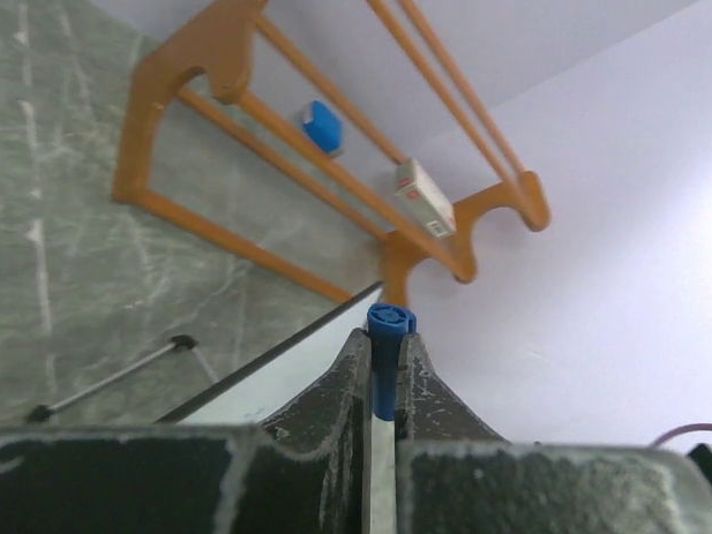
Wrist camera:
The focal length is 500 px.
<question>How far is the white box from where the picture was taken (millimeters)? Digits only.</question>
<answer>667</answer>
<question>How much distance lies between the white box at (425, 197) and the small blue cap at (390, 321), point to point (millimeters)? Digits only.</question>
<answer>544</answer>
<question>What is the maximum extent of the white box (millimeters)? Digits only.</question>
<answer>122</answer>
